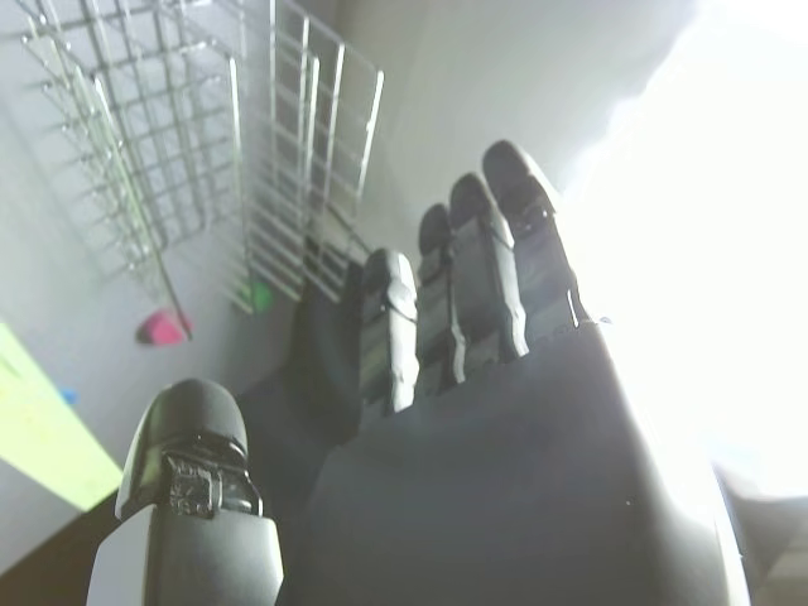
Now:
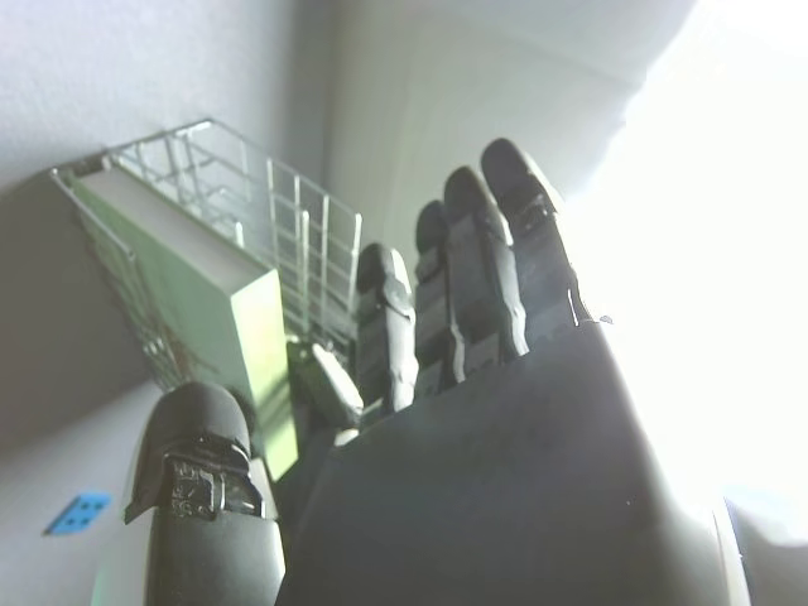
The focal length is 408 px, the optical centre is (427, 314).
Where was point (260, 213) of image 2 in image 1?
[256, 82]
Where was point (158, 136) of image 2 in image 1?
out of view
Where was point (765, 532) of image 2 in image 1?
[736, 486]
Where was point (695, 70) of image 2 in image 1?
out of view
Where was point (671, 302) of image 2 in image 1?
[702, 241]
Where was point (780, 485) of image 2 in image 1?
[763, 443]
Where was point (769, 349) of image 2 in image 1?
[792, 303]
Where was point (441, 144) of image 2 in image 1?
[477, 22]
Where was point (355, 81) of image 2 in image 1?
out of view
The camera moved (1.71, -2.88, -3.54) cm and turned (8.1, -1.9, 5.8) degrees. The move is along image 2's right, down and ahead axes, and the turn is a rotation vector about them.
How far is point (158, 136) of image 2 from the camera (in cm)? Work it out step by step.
Match in image 1: out of view, so can't triangulate
Estimated depth ≈ 27.1 cm
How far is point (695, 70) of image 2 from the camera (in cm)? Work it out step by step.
Match in image 1: out of view, so can't triangulate
Estimated depth ≈ 29.0 cm
